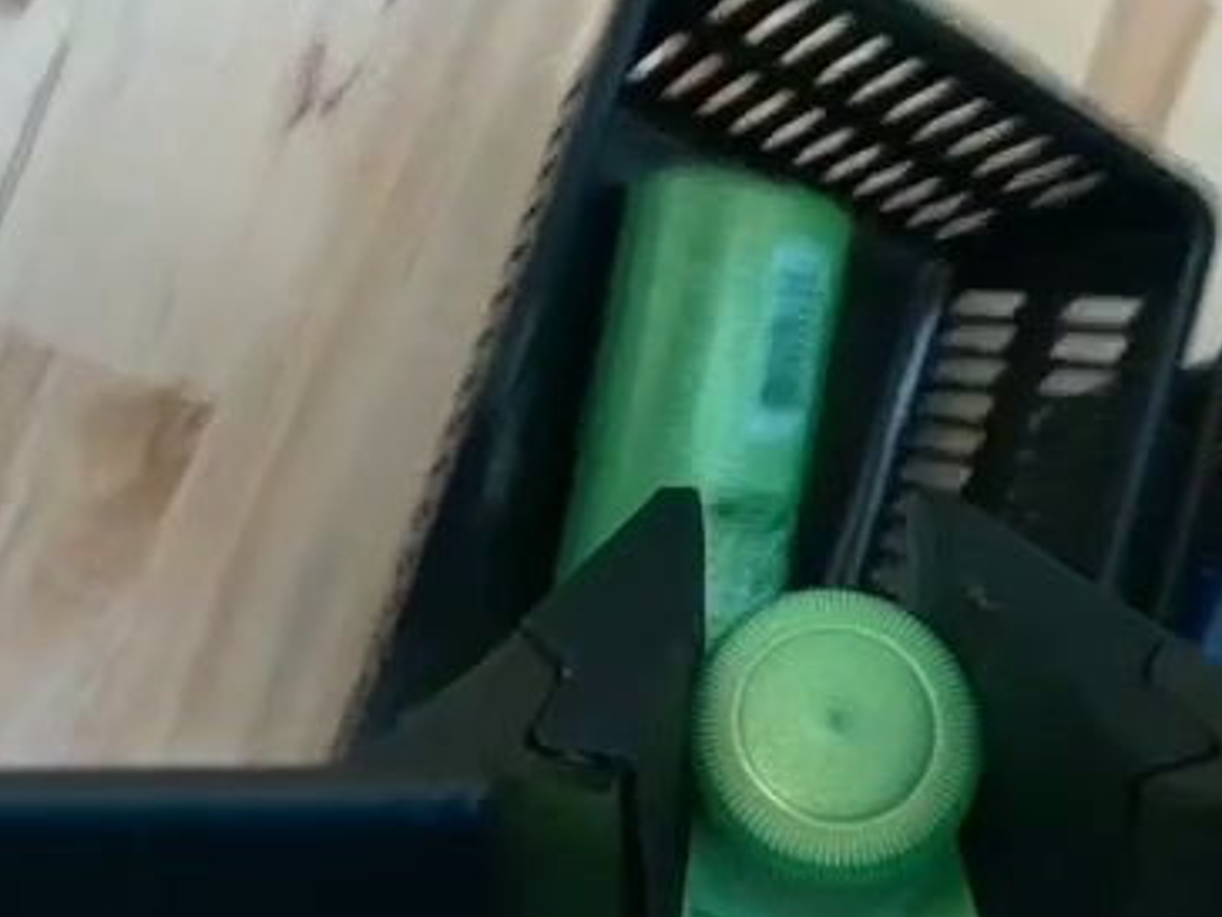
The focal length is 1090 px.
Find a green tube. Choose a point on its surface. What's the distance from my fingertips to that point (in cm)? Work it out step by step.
Where the fingertips would meet: at (798, 555), depth ~ 11.0 cm
Green tube: at (733, 253), depth ~ 16.9 cm
Ahead = object depth - fingertip depth = 16.9 - 11.0 = 5.9 cm
Right of the fingertips ~ -0.5 cm
Down from the fingertips ~ -3.6 cm
Straight-line distance = sqrt(ahead**2 + right**2 + down**2) = sqrt(5.9**2 + (-0.5)**2 + (-3.6)**2) = 6.9 cm
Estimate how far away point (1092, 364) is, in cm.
19.2
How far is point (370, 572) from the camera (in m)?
0.173
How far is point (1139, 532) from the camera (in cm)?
18.1
